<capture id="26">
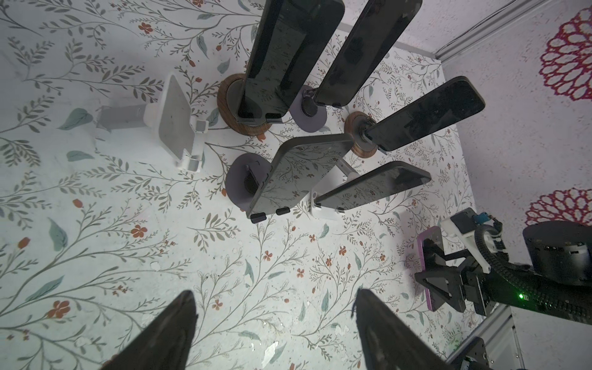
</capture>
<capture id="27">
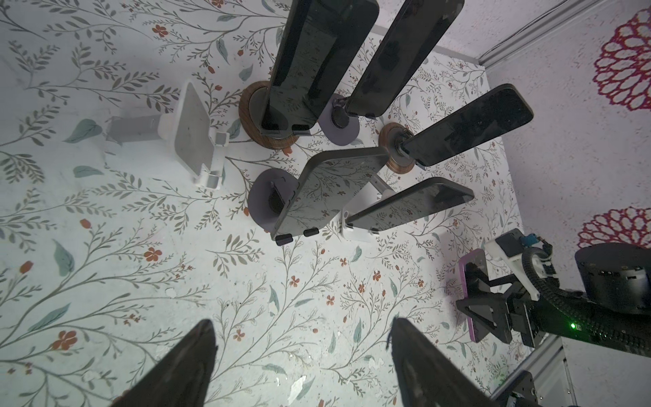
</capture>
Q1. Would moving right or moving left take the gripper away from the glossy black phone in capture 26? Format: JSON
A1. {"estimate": "left"}

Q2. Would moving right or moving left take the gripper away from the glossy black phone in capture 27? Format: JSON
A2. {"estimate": "left"}

